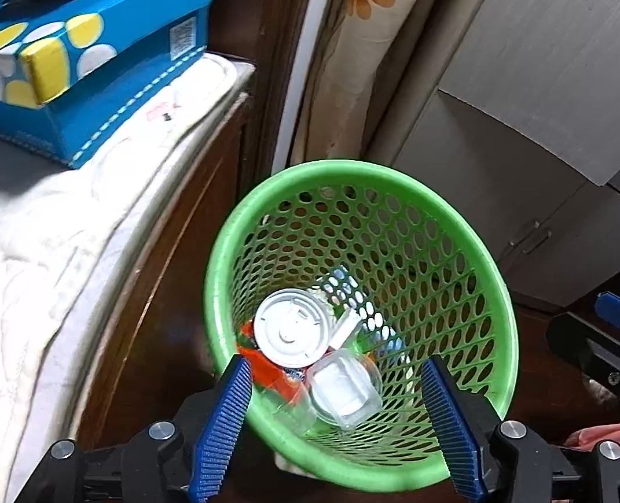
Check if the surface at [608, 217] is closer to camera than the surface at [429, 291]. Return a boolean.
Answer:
false
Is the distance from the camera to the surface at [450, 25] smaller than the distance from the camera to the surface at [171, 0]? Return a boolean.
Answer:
false
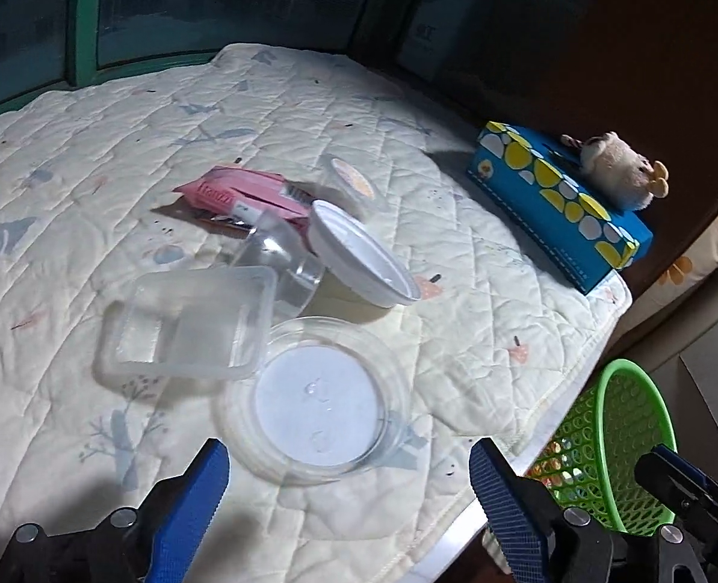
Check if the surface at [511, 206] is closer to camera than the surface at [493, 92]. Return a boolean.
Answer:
true
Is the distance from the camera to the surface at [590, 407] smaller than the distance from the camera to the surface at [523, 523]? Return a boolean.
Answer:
false
